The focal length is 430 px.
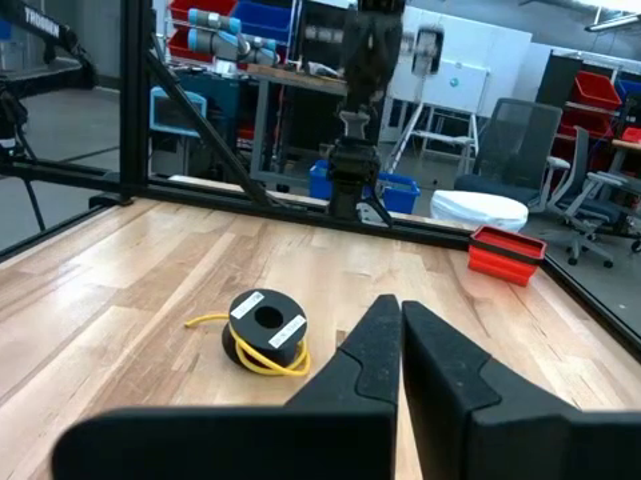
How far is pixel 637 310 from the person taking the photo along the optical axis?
2.554 m

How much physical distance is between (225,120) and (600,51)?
14.985ft

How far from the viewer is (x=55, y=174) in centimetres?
76.7

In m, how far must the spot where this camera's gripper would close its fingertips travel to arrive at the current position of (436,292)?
0.491

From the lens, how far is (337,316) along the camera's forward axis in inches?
18.86

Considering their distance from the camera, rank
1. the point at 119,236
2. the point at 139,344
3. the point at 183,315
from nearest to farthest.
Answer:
1. the point at 139,344
2. the point at 183,315
3. the point at 119,236

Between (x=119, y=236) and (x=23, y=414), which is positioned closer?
(x=23, y=414)

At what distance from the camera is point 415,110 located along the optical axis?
450.4 cm

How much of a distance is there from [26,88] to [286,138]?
2327 mm

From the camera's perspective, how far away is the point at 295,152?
3268 mm

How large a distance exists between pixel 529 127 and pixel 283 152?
1708 millimetres

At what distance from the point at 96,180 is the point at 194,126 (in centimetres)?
19.6

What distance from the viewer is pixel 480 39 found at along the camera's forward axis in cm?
421.5

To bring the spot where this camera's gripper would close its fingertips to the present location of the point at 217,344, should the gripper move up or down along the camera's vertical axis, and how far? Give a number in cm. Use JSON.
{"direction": "down", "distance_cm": 7.7}

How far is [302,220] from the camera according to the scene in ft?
2.495

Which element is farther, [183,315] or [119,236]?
[119,236]

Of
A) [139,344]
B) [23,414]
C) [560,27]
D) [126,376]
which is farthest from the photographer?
[560,27]

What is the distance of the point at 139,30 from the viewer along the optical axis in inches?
26.36

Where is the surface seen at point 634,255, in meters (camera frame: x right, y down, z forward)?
(2.868, 0.140, 3.678)

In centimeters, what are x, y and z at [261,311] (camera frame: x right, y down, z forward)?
(-5.1, 6.3, 38.8)

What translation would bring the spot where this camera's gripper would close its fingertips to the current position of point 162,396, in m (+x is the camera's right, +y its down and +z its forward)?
(-0.138, 0.099, 0.227)

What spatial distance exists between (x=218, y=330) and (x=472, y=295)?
346 millimetres

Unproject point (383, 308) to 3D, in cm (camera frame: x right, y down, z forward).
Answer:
(1.5, 1.6, 9.8)

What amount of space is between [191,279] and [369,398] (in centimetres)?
47.9

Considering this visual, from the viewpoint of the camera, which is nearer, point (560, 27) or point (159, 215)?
point (159, 215)

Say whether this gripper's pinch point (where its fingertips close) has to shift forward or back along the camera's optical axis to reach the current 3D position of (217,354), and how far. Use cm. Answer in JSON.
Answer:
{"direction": "forward", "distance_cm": 28.3}

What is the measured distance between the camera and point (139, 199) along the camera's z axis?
29.80 inches
